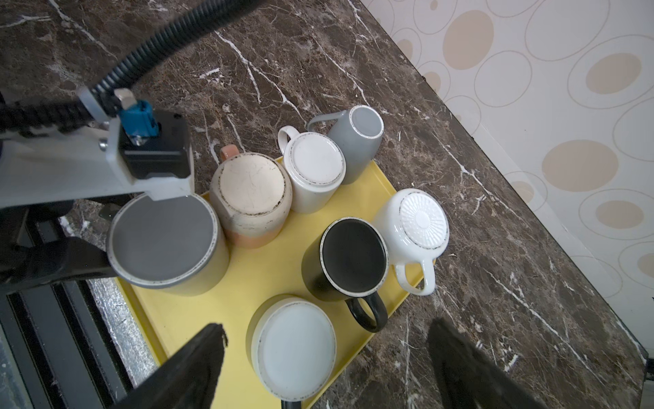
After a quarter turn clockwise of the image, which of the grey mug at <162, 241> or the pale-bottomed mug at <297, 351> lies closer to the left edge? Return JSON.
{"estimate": "the pale-bottomed mug"}
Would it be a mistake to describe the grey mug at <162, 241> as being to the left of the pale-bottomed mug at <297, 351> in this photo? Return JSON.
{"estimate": "no"}
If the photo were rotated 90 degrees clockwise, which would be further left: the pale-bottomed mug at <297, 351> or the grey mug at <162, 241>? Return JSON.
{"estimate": "the pale-bottomed mug"}
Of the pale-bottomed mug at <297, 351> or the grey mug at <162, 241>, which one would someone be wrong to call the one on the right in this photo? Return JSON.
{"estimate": "the grey mug"}
